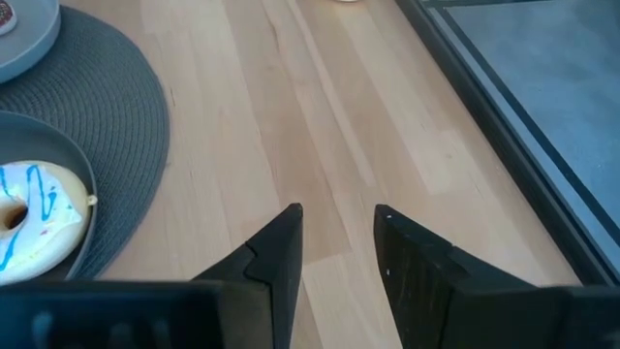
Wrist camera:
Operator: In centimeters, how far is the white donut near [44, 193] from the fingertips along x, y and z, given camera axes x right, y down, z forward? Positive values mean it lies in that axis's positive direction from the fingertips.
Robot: (-18.4, -0.6, 9.2)
